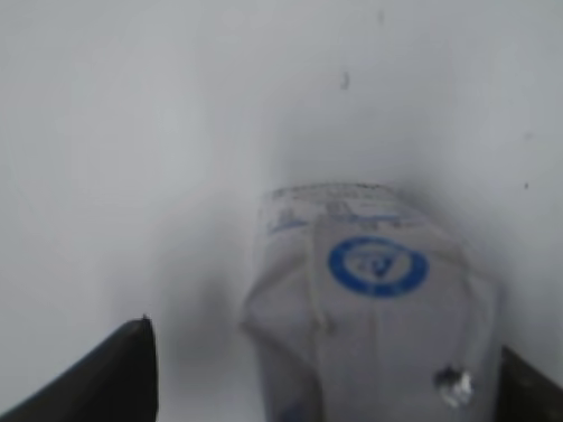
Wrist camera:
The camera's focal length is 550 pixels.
the surface at x=112, y=10 range from camera: 14.1 centimetres.
dist the surface at x=112, y=10 to the milk at x=371, y=335: 10.7 centimetres.
lens-to-surface at x=250, y=56 distance: 14.2 centimetres.
depth to the milk at x=371, y=335: 7.9 centimetres.
the surface at x=108, y=106-the surface at x=115, y=384 closer to camera: The surface at x=115, y=384.
the surface at x=74, y=215 camera distance: 14.6 centimetres.
